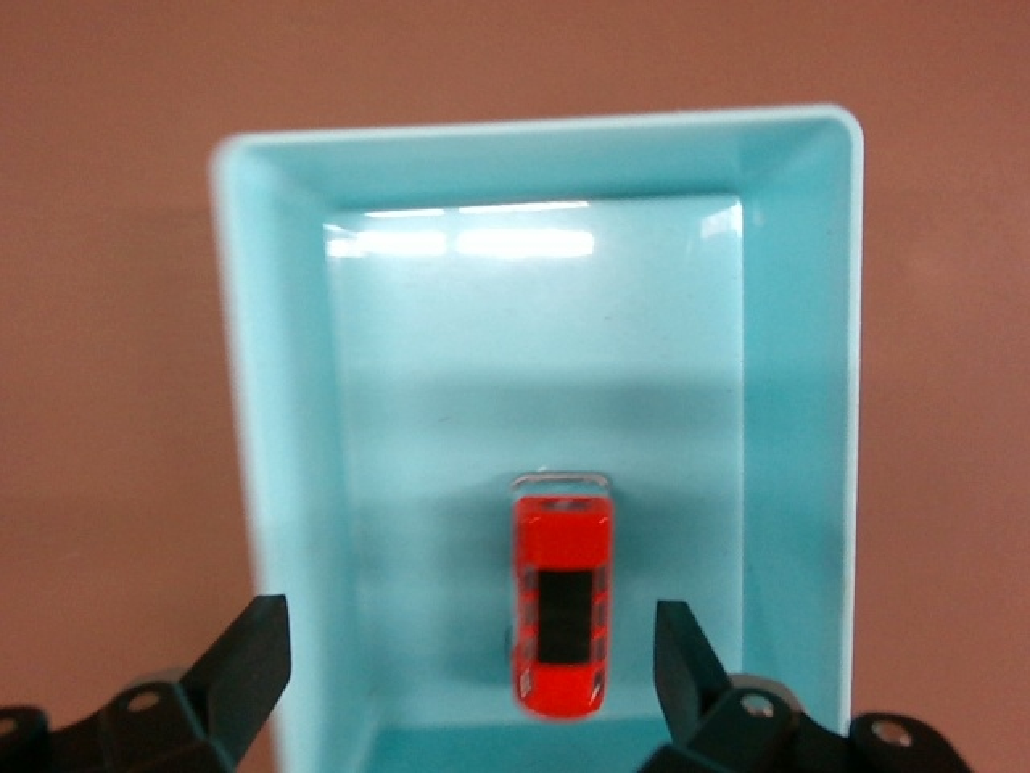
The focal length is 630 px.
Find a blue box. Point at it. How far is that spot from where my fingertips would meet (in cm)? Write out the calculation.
Where the fingertips would meet: at (477, 615), depth ≈ 16.4 cm
Blue box: at (470, 306), depth ≈ 33.4 cm
Forward = object depth − fingertip depth = 33.4 − 16.4 = 17.0 cm
Right of the fingertips ≈ -1.5 cm
Down from the fingertips ≈ -10.4 cm
Total distance = √(forward² + right² + down²) = √(17.0² + (-1.5)² + (-10.4)²) = 20.0 cm
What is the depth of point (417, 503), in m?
0.348
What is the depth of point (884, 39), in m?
0.317
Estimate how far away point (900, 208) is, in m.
0.328
